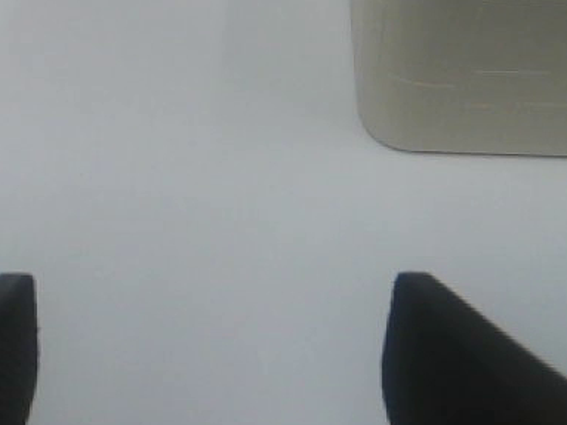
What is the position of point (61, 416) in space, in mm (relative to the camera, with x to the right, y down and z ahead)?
(-102, 93, 343)

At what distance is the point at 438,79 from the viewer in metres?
0.375

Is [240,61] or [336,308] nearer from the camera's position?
[336,308]

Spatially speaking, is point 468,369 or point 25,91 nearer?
point 468,369

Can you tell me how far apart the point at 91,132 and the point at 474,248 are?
22.5 centimetres

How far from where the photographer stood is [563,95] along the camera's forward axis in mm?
383

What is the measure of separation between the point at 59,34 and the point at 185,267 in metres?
0.202

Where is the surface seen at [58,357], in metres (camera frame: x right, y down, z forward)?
(-0.108, 0.069, 0.357)

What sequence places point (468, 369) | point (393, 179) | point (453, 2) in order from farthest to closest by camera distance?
point (393, 179) > point (453, 2) > point (468, 369)

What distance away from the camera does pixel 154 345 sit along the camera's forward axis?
36.2 cm

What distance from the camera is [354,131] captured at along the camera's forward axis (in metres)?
0.440

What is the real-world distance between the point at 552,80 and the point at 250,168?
162mm

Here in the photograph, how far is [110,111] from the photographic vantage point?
1.453 feet

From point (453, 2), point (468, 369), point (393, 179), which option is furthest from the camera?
point (393, 179)

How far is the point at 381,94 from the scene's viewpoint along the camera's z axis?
39.9 cm

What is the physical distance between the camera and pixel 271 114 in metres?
0.446

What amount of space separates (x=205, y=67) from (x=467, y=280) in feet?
0.671

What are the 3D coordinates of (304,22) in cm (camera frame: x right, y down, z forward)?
(1.4, -12.8, 49.4)

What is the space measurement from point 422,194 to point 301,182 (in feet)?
0.217

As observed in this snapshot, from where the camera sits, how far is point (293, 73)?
466mm

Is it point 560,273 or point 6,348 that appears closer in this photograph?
point 6,348

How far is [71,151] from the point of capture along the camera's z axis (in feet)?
1.392

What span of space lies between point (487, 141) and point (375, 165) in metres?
0.061
